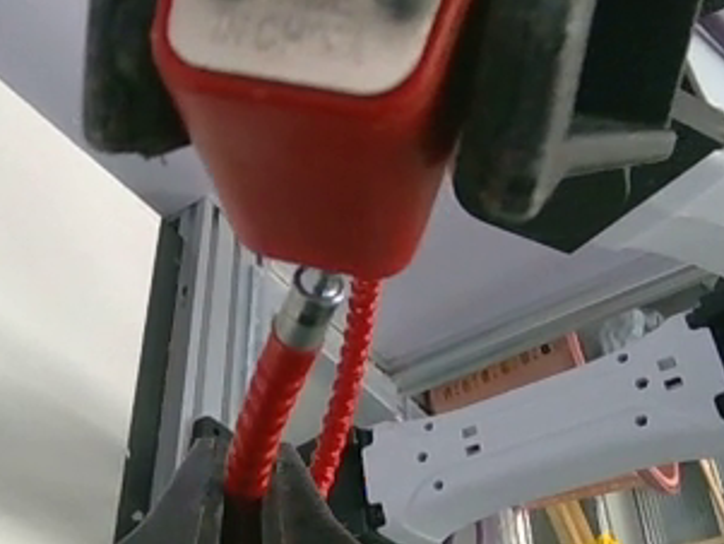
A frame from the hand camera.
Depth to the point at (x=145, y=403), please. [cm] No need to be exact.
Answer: In this image, the depth of the point at (x=145, y=403) is roughly 64 cm.
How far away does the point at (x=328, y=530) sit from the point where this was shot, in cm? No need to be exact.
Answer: From the lens, the point at (x=328, y=530) is about 10 cm away.
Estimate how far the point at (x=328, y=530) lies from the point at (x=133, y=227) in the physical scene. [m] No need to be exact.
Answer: Taking depth into account, the point at (x=133, y=227) and the point at (x=328, y=530) are 0.62 m apart.
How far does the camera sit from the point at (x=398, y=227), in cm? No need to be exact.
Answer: Seen from the camera, the point at (x=398, y=227) lies at a depth of 7 cm.
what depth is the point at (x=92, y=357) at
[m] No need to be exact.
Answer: Measured from the camera, the point at (x=92, y=357) is 0.59 m away.
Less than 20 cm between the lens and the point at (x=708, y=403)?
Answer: Nope.
